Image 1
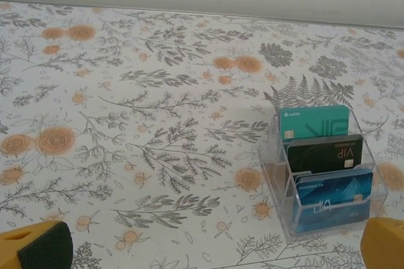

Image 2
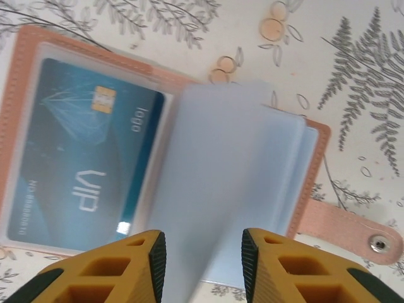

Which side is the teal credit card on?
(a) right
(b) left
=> b
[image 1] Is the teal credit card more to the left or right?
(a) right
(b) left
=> a
